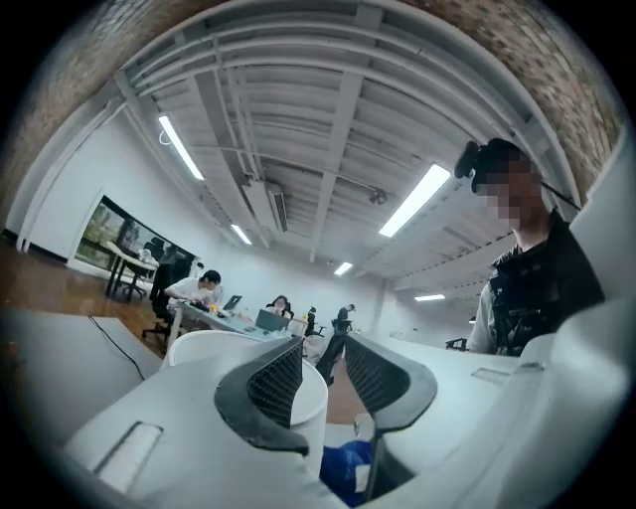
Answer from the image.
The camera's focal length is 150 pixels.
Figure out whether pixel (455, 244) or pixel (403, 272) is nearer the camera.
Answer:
pixel (455, 244)
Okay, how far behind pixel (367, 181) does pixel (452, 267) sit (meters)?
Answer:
~1.02 metres
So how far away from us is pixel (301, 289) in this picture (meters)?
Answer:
~4.88 metres
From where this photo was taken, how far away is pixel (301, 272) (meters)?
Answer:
~5.06 metres
